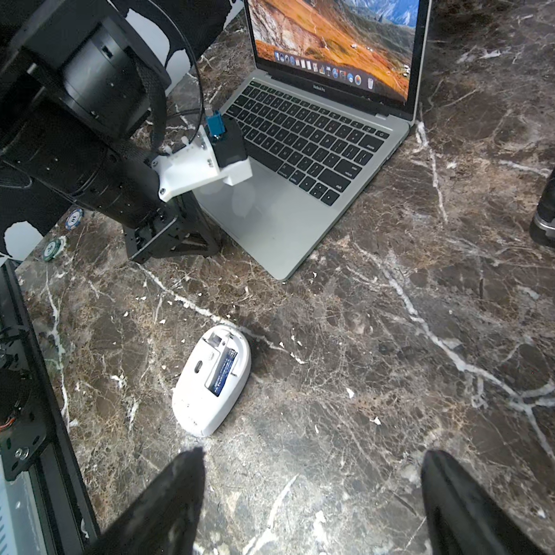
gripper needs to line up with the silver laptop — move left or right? right
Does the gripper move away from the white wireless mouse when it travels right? yep
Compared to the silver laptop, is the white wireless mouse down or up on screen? down
